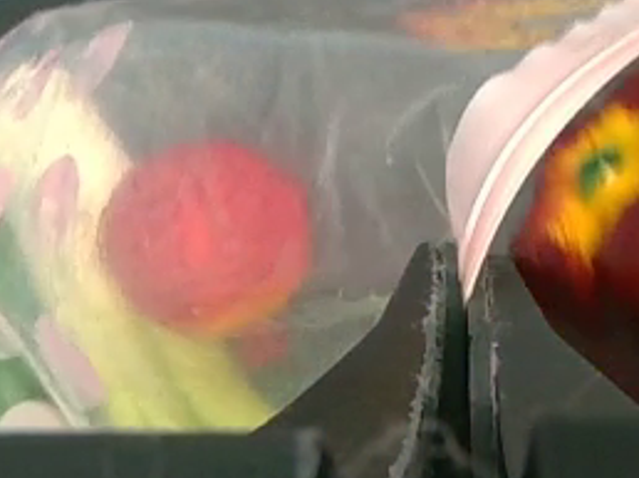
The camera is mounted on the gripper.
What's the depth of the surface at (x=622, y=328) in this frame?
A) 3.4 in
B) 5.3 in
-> B) 5.3 in
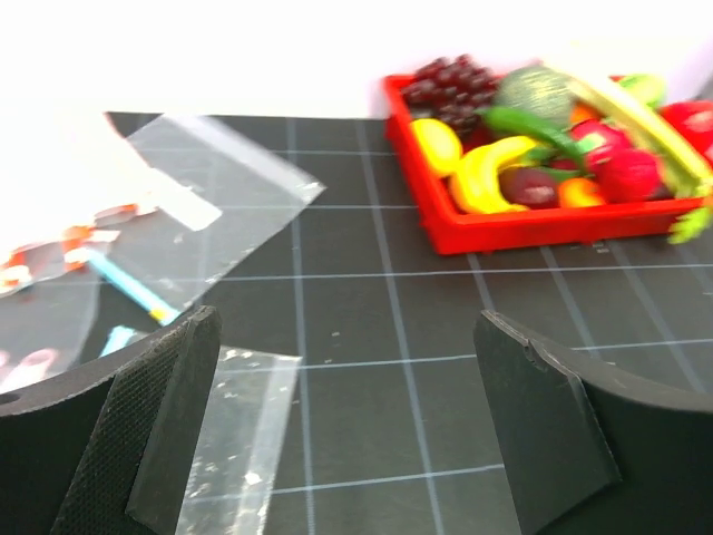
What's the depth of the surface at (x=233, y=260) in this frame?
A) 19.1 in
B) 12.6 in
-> A) 19.1 in
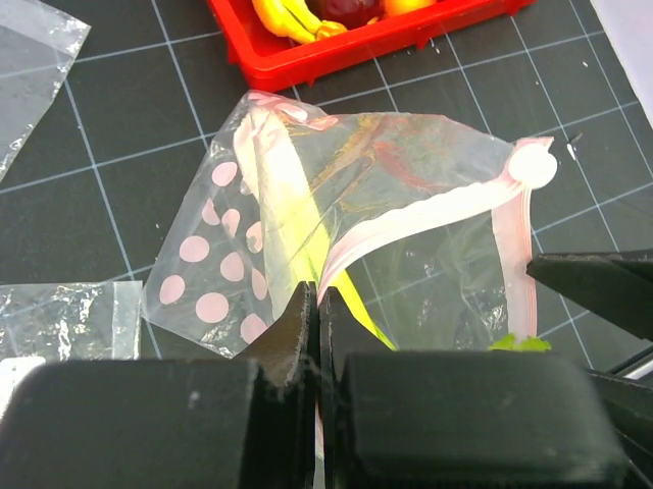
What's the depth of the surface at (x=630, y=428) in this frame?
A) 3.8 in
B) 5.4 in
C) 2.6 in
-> B) 5.4 in
